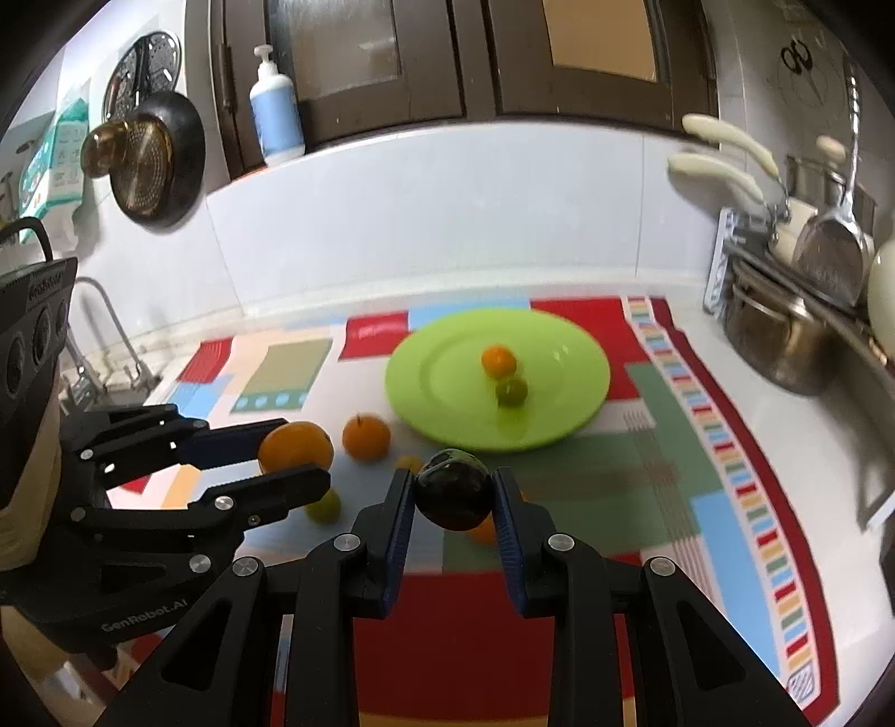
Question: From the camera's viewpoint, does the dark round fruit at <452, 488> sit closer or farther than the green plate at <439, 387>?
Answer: closer

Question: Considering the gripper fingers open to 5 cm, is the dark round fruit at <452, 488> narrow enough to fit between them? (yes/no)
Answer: yes

